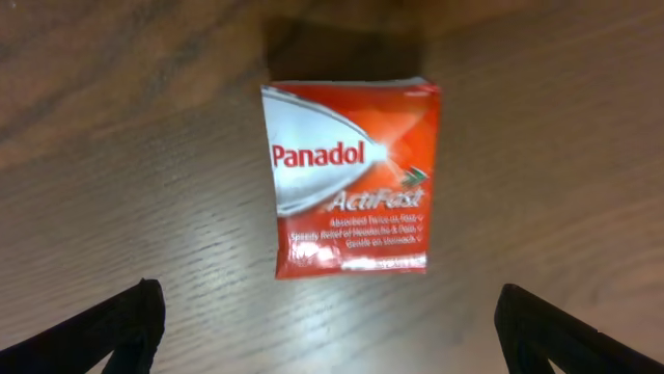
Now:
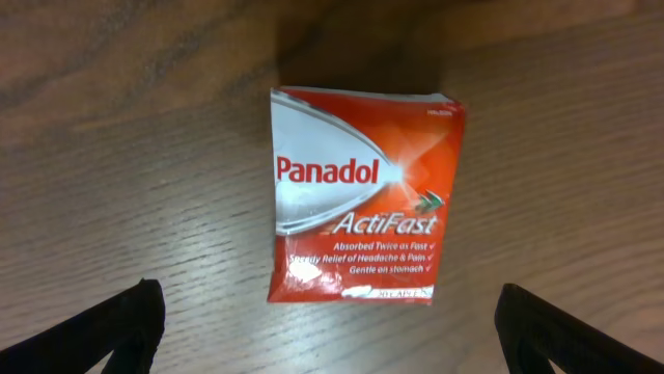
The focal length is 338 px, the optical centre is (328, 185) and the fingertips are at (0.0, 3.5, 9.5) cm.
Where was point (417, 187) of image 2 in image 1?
[401, 164]
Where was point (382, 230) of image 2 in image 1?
[373, 205]
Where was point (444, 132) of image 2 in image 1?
[422, 111]
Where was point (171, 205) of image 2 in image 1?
[183, 199]
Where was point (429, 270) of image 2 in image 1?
[420, 240]
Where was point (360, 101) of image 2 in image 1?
[342, 89]
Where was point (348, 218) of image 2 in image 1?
[341, 196]
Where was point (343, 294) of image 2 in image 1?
[343, 267]
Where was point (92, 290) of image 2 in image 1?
[121, 280]
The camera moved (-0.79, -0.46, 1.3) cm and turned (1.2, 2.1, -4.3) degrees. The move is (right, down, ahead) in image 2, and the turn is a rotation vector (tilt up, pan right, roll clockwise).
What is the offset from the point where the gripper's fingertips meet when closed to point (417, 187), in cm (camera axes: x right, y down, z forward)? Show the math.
In image 1: (401, 164)
Lens distortion: small
Corrected for the turn = (401, 164) rotated by (-1.2, -2.1, 4.3) degrees = (389, 176)
Parallax in x = 389 − 417 = -28 px
Pixels from centre = 389 − 328 = 61 px
Depth = (focal length × move right − pixels from centre × move ahead) ÷ parallax = (338 × (-0.79) − 61 × 1.3) ÷ (-28) = (-267.02 − 79.3) ÷ (-28) = -346.32 ÷ (-28) = 12.4 cm
Right of the camera = (x − centre x) × depth ÷ focal length = (417 − 328) × 12.4 ÷ 338 = 3.3 cm
Down from the camera = (y − centre y) × depth ÷ focal length = (187 − 185) × 12.4 ÷ 338 = 0.1 cm
From the fingertips = (right, down, depth) − fingertips = (3.3, 0.1, 12.4) − (0.0, 3.5, 9.5) = (3.3, -3.4, 2.9) cm
Is that point where the fingertips would close? no
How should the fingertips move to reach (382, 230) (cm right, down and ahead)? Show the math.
In image 1: (373, 205)
Lens distortion: small
Corrected for the turn = (373, 205) rotated by (-1.2, -2.1, 4.3) degrees = (359, 215)
Parallax in x = 359 − 382 = -23 px
Pixels from centre = 359 − 328 = 31 px
Depth = (focal length × move right − pixels from centre × move ahead) ÷ parallax = (338 × (-0.79) − 31 × 1.3) ÷ (-23) = (-267.02 − 40.3) ÷ (-23) = -307.32 ÷ (-23) = 13.4 cm
Right of the camera = (x − centre x) × depth ÷ focal length = (382 − 328) × 13.4 ÷ 338 = 2.1 cm
Down from the camera = (y − centre y) × depth ÷ focal length = (230 − 185) × 13.4 ÷ 338 = 1.8 cm
From the fingertips = (right, down, depth) − fingertips = (2.1, 1.8, 13.4) − (0.0, 3.5, 9.5) = (2.1, -1.7, 3.9) cm
Is that point where the fingertips would close? no
